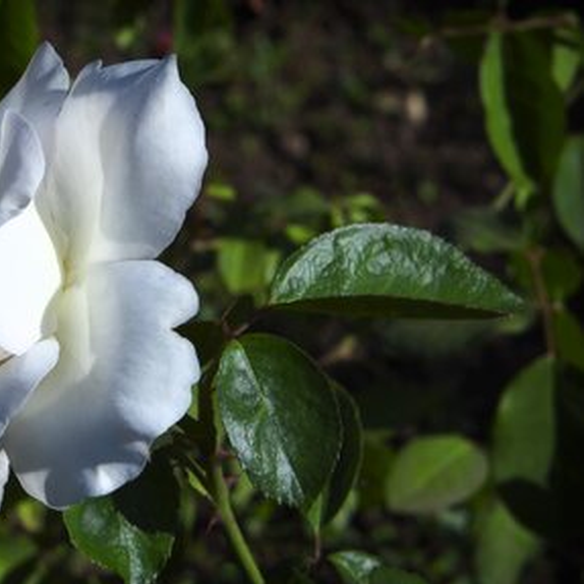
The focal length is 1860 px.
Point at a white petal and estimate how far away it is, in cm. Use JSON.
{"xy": [106, 383], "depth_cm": 33.0}
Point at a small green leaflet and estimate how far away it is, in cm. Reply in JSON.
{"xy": [387, 277], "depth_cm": 35.8}
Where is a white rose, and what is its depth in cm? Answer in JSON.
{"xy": [27, 302], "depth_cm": 33.8}
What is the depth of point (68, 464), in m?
0.328
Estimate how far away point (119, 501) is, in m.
0.355
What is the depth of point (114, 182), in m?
0.345
